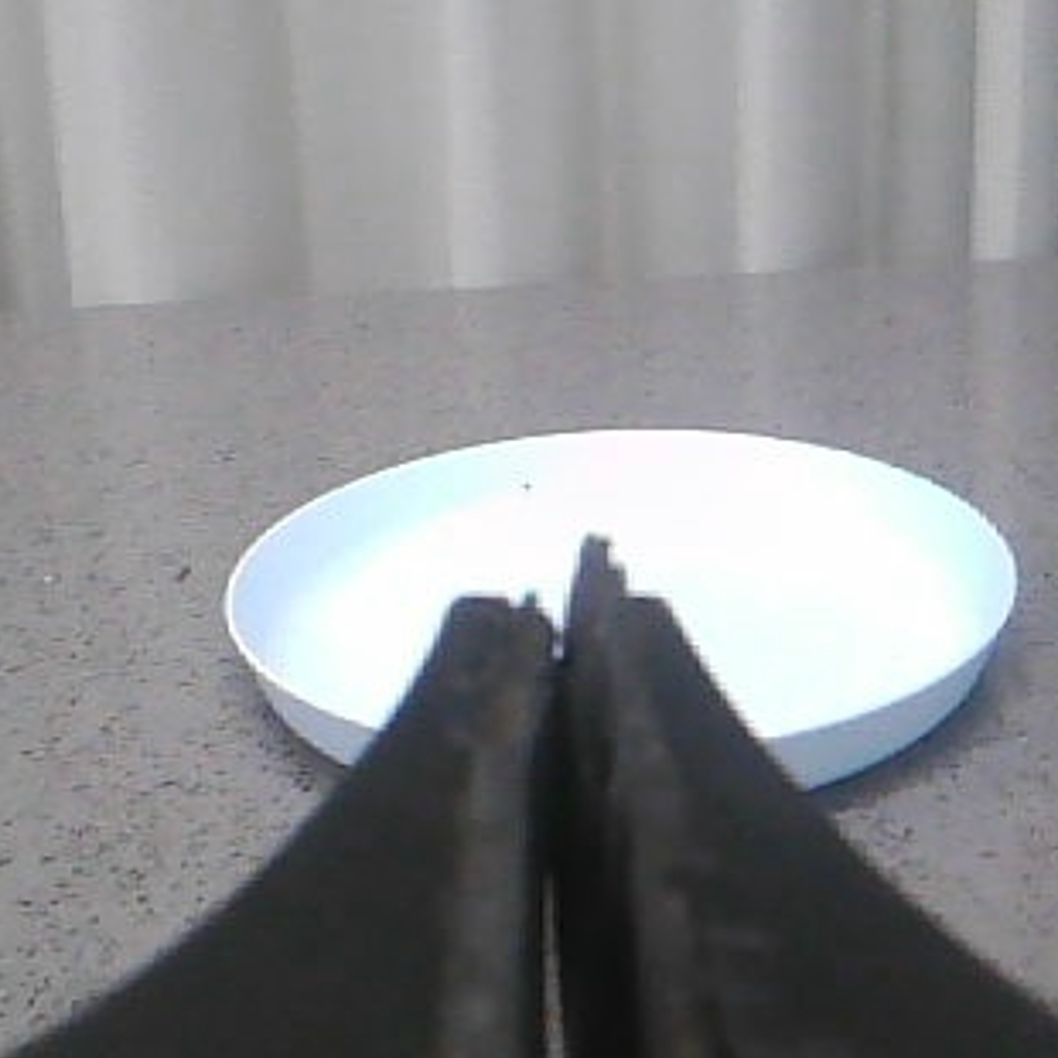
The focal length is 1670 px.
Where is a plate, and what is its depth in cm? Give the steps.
Pixel: (831, 581)
Opposite edges: (230, 580), (1004, 620)
Size in the image = √((1004 - 230)² + (620 - 580)²) = 775 px
True size ≈ 17.9 cm
Depth = focal length · true size / size in the image = 1670 · 17.9 / 775 = 38.6 cm
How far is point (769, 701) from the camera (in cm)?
36.7
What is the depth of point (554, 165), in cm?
75.7
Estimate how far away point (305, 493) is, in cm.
51.1
